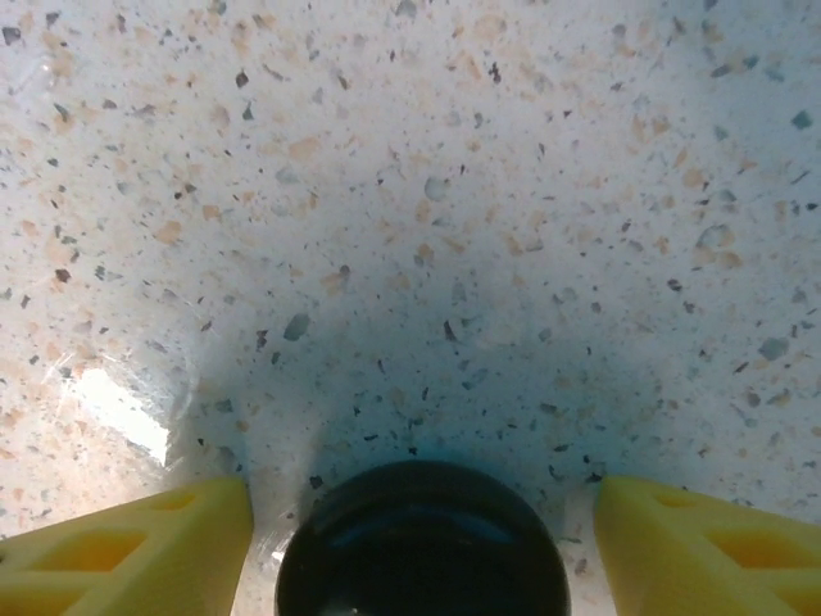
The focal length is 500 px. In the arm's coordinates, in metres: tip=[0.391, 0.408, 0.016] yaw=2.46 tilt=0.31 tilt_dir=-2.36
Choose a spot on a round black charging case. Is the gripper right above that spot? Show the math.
Round black charging case: at (423, 542)
Going straight down, the gripper lands at: (419, 499)
Offset right in the image: about 0.000 m
Offset up in the image: about 0.004 m
Image right, in the arm's axes = (cos(yaw), sin(yaw)) = (cos(2.46), sin(2.46)) = (-0.777, 0.630)
Image up, in the arm's axes = (-sin(yaw), cos(yaw)) = (-0.630, -0.777)
Move = offset right * image right + offset up * image up = 0.000 * (-0.777, 0.630) + 0.004 * (-0.630, -0.777) = (-0.003, -0.003) m
New position = tip + move = (0.391, 0.408) + (-0.003, -0.003) = (0.388, 0.405) m
Distance to move = sqrt((-0.003)^2 + (-0.003)^2) = 0.004 m
Lined up (within 0.02 m)? 0.004 < 0.02, so yes
